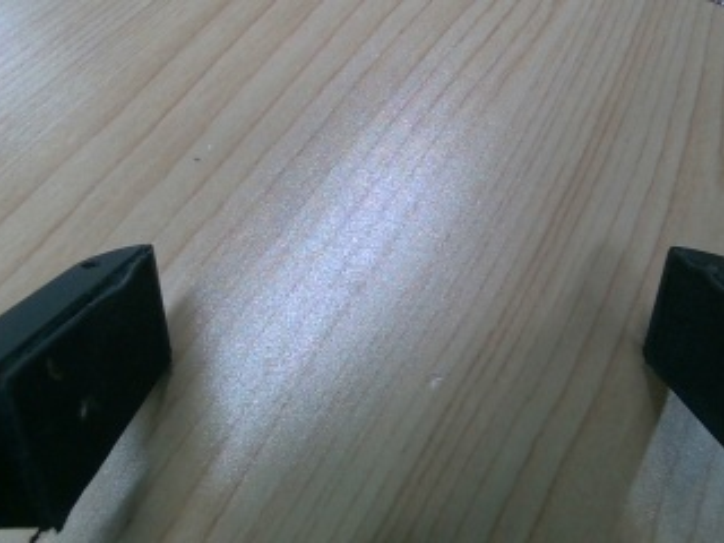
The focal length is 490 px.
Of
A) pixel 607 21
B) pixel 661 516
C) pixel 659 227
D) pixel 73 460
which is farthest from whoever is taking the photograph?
pixel 607 21

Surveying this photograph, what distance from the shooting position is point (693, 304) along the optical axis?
7.5 centimetres

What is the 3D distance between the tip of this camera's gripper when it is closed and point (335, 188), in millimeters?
28

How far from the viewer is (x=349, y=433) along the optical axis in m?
0.09

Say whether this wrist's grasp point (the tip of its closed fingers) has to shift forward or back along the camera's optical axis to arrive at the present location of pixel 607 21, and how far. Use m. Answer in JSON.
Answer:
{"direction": "forward", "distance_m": 0.019}

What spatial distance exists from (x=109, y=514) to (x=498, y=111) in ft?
0.39

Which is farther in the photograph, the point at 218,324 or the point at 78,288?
the point at 218,324

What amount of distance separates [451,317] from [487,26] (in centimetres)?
8.3

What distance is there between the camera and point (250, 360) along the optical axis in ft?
0.32

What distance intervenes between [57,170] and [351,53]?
0.08 m

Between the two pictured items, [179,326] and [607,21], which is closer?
[179,326]

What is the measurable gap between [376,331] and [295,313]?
0.02 meters

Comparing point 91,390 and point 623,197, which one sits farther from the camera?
point 623,197

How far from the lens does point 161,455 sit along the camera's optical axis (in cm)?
9.0

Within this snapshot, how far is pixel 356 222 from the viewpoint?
10.8 centimetres

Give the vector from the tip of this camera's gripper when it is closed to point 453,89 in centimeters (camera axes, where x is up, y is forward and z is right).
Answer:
(4.8, 1.1, 1.0)

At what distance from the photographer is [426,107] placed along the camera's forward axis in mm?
120

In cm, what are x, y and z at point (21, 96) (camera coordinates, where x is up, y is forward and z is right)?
(4.3, 12.2, -8.3)

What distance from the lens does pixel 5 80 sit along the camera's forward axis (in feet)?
0.41

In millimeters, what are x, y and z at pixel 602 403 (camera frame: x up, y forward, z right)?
(-25, 93, 46)

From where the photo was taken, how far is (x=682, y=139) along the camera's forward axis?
11.6 centimetres

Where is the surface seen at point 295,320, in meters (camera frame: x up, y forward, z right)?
(-0.010, 0.100, -0.013)

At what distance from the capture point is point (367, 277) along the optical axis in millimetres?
103

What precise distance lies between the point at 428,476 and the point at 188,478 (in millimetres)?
43

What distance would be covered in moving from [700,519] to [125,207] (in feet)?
0.42

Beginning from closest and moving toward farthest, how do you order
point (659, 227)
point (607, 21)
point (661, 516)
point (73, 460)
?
1. point (73, 460)
2. point (661, 516)
3. point (659, 227)
4. point (607, 21)

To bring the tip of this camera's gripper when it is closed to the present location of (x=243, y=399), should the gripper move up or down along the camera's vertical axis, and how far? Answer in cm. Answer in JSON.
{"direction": "down", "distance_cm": 2.2}
